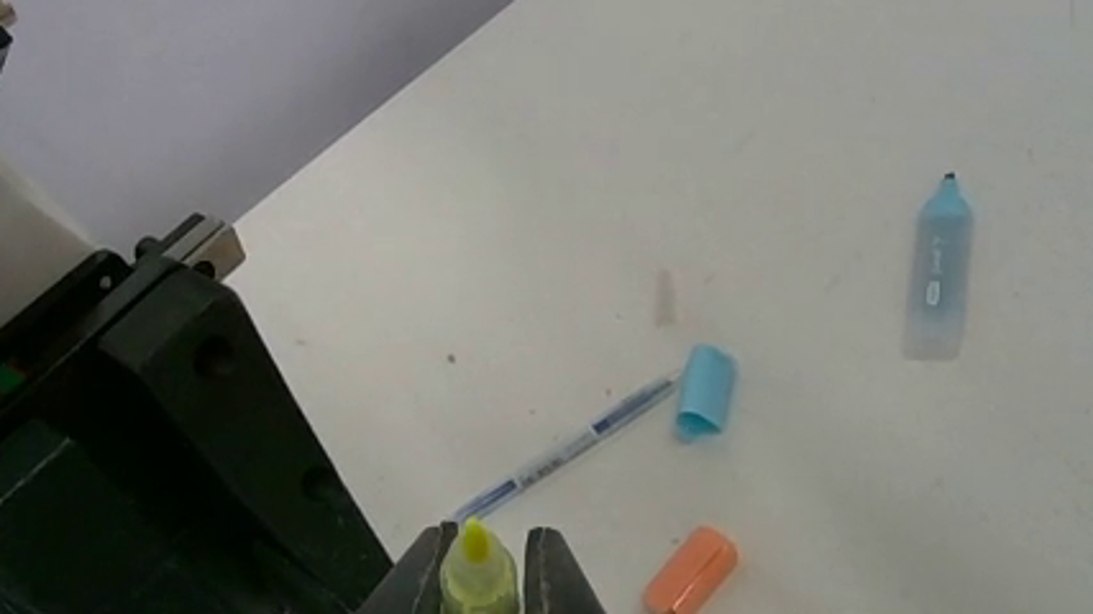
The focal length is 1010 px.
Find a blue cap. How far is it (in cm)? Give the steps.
Pixel: (710, 372)
Edges: (697, 438), (714, 347)
Size in the image = √((714 - 697)² + (438 - 347)²) = 93 px
True size ≈ 4.4 cm
Distance from the camera = focal length × true size / size in the image = 1010 × 4.4 / 93 = 47.8 cm
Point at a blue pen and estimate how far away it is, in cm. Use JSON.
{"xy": [938, 290], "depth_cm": 45.6}
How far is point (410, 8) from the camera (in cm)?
74.1
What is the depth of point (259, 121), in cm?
74.6
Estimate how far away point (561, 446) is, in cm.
51.2
